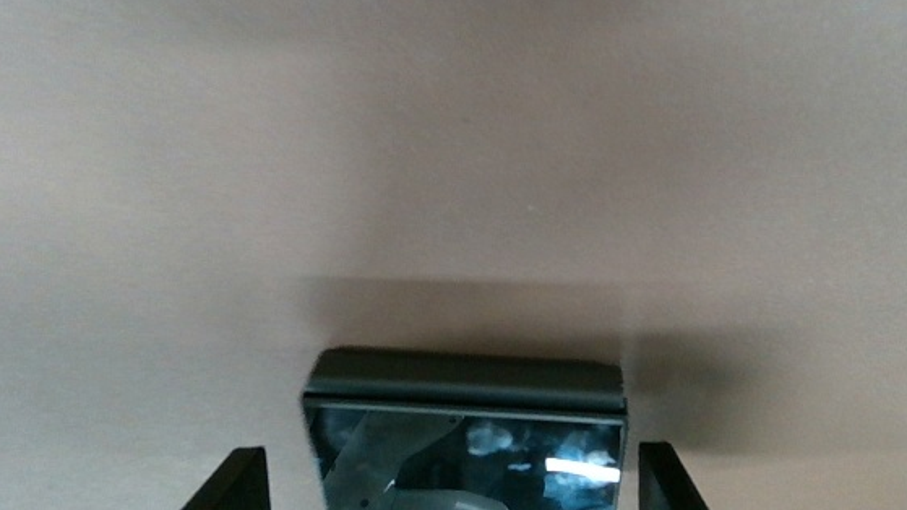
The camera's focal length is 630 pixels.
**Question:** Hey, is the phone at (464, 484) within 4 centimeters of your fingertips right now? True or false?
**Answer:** True

